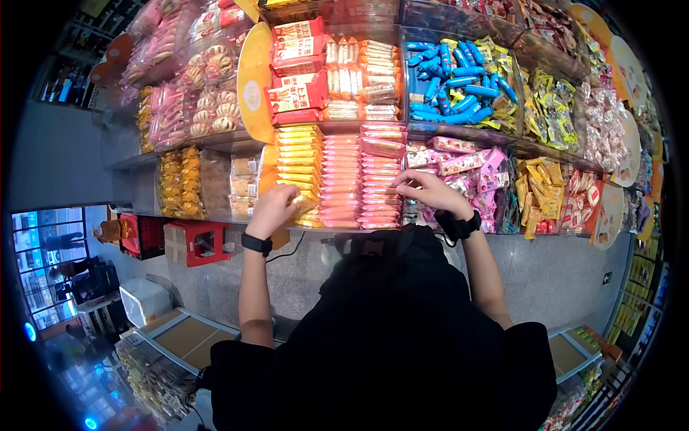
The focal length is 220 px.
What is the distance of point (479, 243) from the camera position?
1.038ft

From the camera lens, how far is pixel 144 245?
104.9 centimetres

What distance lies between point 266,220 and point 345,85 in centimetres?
33.6

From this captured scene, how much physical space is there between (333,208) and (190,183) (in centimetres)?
46.9

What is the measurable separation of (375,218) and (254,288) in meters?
0.316

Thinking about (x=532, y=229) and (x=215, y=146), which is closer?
(x=532, y=229)

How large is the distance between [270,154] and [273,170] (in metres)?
0.040

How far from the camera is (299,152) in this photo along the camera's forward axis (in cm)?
47.7

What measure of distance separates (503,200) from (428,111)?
1.032 ft

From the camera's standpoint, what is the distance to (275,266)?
1466 mm

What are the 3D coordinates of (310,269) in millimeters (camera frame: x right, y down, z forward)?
(-216, 380, 1431)

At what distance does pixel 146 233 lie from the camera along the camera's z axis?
41.54 inches

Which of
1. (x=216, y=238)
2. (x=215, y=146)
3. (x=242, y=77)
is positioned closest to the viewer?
(x=242, y=77)

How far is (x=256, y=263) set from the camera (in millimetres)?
358

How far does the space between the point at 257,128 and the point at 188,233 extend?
1076mm

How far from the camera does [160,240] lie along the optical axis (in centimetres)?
131.4

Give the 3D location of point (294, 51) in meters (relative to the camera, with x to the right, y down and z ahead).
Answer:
(-0.105, -0.354, 0.382)

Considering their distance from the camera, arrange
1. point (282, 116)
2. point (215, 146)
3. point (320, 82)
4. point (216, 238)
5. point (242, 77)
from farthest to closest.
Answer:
point (216, 238) > point (215, 146) > point (282, 116) > point (320, 82) > point (242, 77)

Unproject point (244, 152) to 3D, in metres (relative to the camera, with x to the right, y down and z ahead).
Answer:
(-0.357, -0.217, 0.720)

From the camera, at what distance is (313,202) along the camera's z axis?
19.72 inches

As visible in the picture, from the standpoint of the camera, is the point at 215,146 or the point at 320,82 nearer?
the point at 320,82

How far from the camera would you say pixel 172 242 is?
43.71 inches
